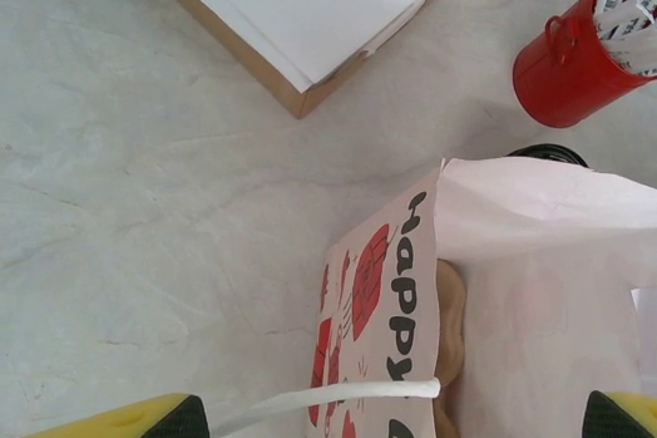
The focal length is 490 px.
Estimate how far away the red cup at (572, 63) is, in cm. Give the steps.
Real size: about 8.5 cm
Opposite edges: (546, 24), (601, 107)
Size in the image = sqrt((601 - 546)^2 + (107 - 24)^2) = 100 px
Depth = focal length * real size / size in the image = 490 * 8.5 / 100 = 41.6 cm
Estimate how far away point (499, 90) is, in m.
0.47
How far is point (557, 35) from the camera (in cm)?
40.2
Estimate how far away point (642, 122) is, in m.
0.52
